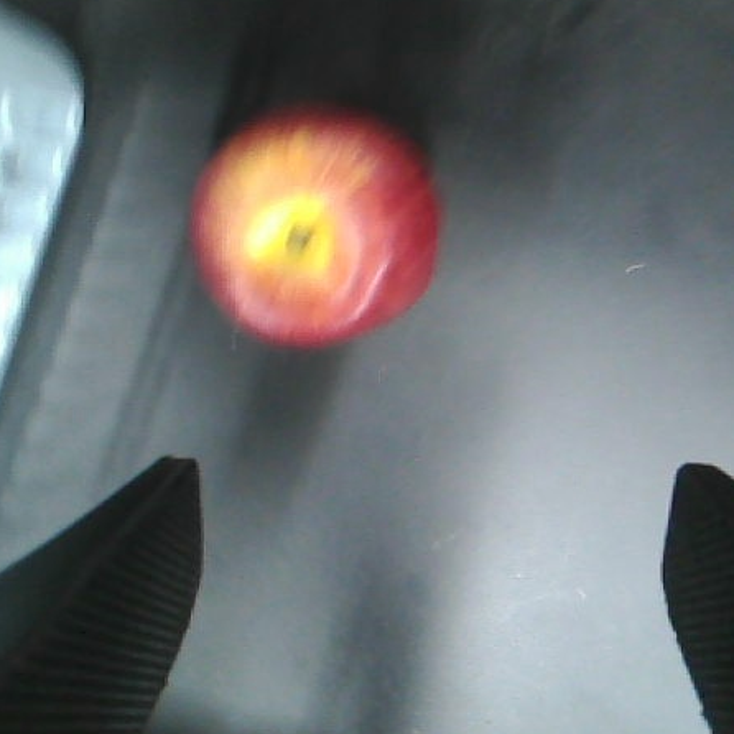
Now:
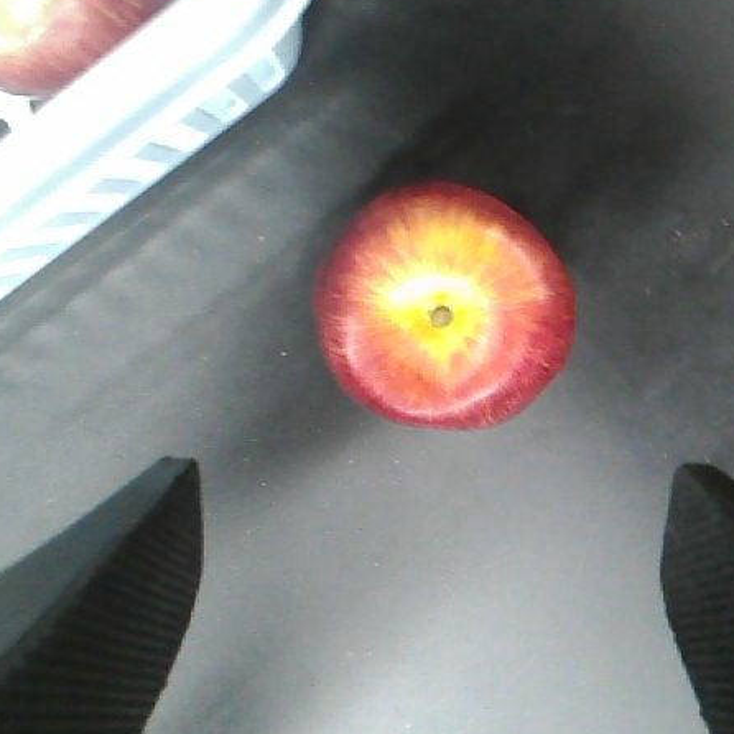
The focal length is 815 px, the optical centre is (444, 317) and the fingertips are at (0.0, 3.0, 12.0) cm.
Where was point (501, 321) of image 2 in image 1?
[351, 208]
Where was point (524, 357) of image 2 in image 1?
[390, 226]
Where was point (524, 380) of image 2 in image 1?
[403, 246]
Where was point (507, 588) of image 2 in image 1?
[534, 421]
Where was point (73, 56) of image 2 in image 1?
out of view
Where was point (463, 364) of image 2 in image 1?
[346, 263]
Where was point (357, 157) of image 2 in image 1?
[189, 140]
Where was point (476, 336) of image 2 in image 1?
[340, 233]
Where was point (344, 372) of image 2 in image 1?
[254, 331]
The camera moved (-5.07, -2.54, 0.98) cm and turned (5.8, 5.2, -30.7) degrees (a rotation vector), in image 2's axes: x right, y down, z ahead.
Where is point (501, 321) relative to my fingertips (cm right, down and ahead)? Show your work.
In image 1: (351, 208)
Lens distortion: small
With the camera's turn undone = (351, 208) rotated by (-5.8, -5.2, 30.7) degrees = (328, 235)
Disparity in x = 328 - 501 = -173 px
Pixels from centre = 328 - 444 = -116 px
Depth = (focal length * move right - pixels from centre * move ahead) / disparity = (815 * (-5.07) - (-116) * 0.98) / (-173) = (-4132.05 - (-113.68)) / (-173) = -4018.37 / (-173) = 23.2 cm
Right of the camera = (x - centre x) * depth / focal length = (501 - 444) * 23.2 / 815 = 1.6 cm
Down from the camera = (y - centre y) * depth / focal length = (321 - 317) * 23.2 / 815 = 0.1 cm
Offset = (right, down, depth) - fingertips = (1.6, 0.1, 23.2) - (0.0, 3.0, 12.0) = (1.6, -2.9, 11.2) cm
Between the fingers? no
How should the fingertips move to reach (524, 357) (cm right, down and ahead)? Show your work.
In image 1: (390, 226)
Lens distortion: small
With the camera's turn undone = (390, 226) rotated by (-5.8, -5.2, 30.7) degrees = (352, 271)
Disparity in x = 352 - 524 = -172 px
Pixels from centre = 352 - 444 = -92 px
Depth = (focal length * move right - pixels from centre * move ahead) / disparity = (815 * (-5.07) - (-92) * 0.98) / (-172) = (-4132.05 - (-90.16)) / (-172) = -4041.89 / (-172) = 23.5 cm
Right of the camera = (x - centre x) * depth / focal length = (524 - 444) * 23.5 / 815 = 2.3 cm
Down from the camera = (y - centre y) * depth / focal length = (357 - 317) * 23.5 / 815 = 1.2 cm
Offset = (right, down, depth) - fingertips = (2.3, 1.2, 23.5) - (0.0, 3.0, 12.0) = (2.3, -1.8, 11.5) cm
Between the fingers? no
